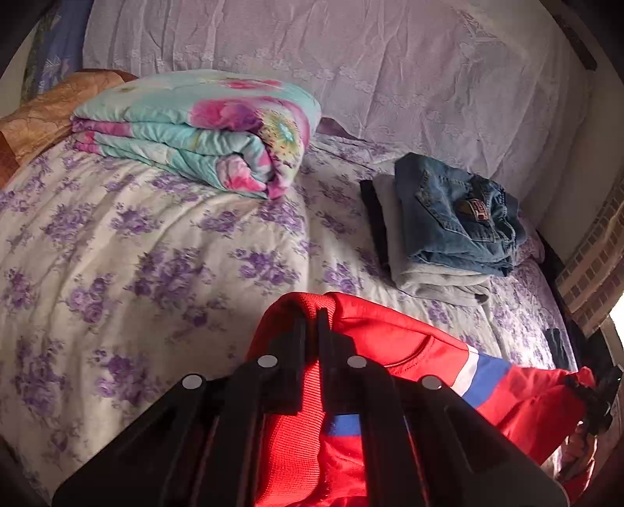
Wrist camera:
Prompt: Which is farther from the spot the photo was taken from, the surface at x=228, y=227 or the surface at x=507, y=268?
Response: the surface at x=507, y=268

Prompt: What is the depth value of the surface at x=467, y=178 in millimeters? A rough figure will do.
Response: 314 millimetres

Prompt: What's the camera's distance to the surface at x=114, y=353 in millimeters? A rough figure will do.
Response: 117 millimetres

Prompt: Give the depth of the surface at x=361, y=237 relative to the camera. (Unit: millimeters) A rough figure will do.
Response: 351 millimetres

